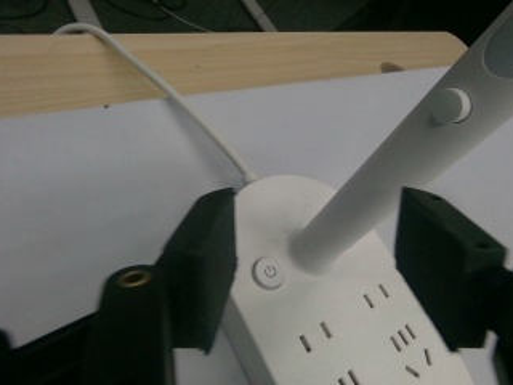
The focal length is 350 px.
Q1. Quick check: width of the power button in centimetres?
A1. 1.4

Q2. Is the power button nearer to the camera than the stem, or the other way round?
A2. stem

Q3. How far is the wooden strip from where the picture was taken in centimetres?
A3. 30.1

